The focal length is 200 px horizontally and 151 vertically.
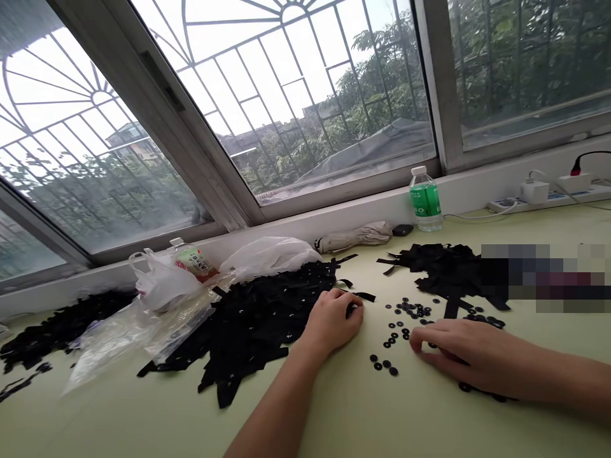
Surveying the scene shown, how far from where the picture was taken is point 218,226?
0.812 meters

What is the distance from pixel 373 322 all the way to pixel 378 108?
199.8cm

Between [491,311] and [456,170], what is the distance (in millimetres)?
555

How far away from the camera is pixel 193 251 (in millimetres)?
626

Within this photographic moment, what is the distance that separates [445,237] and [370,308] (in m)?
0.319

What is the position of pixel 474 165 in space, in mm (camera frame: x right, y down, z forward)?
(514, -255, 600)

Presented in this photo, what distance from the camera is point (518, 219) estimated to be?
0.488m

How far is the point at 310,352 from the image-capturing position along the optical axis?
0.264 metres

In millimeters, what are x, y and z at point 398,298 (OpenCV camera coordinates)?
(165, 164, 358)

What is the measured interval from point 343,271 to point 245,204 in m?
0.474

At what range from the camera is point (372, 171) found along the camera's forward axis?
0.778 meters

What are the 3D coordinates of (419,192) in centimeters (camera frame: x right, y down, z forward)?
(28.8, -12.1, 50.3)

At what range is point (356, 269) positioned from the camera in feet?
1.617

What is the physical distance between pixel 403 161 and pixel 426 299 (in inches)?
26.44

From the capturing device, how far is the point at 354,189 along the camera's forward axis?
70.2 centimetres

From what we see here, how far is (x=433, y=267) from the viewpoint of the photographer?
1.312 feet

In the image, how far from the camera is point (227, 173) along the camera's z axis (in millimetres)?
681

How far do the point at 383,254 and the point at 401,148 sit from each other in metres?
0.646
